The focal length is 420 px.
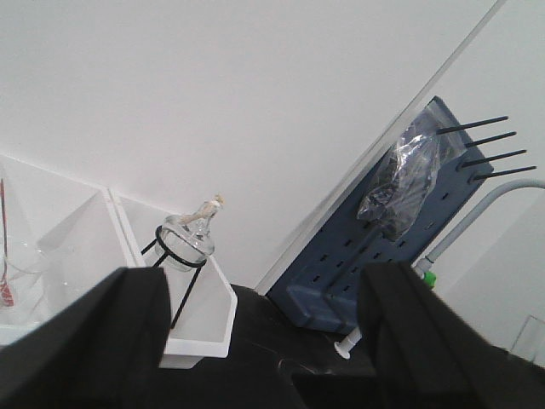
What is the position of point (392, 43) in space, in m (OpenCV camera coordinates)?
(0.227, -0.250, 0.709)

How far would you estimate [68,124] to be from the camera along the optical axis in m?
0.53

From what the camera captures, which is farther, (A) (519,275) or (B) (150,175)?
(A) (519,275)

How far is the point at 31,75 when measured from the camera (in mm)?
481

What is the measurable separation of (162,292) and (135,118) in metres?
0.49

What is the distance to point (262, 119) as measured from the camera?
2.202ft

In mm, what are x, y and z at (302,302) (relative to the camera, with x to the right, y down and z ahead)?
(95, 239, 898)

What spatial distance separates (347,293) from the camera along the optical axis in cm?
107.6

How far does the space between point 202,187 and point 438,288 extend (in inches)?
41.16

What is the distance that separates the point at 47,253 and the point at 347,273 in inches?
26.78

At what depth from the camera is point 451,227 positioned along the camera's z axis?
44.62 inches

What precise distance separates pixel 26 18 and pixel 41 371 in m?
0.48

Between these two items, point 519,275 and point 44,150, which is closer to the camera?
point 44,150

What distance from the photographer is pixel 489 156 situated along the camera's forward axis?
40.32 inches

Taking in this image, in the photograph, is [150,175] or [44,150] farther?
[150,175]

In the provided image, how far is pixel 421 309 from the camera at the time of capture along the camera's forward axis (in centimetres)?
9.9

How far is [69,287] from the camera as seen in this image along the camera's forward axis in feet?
1.72

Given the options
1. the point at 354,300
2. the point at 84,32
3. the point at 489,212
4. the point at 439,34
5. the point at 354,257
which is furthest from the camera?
the point at 489,212

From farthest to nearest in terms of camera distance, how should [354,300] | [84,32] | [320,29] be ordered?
[354,300] > [320,29] > [84,32]

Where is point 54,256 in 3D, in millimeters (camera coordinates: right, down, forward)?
(-274, 87, 570)

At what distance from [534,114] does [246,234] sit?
0.79 m

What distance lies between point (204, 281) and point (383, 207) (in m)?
0.39

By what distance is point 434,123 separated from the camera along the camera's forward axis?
829mm
